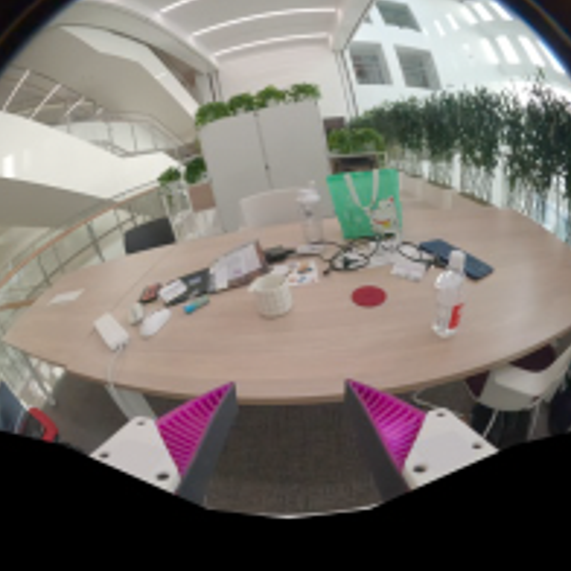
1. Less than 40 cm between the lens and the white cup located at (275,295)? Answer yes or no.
No.
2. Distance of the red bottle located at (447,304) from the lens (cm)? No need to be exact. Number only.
40
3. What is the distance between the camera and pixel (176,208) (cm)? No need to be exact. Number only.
347
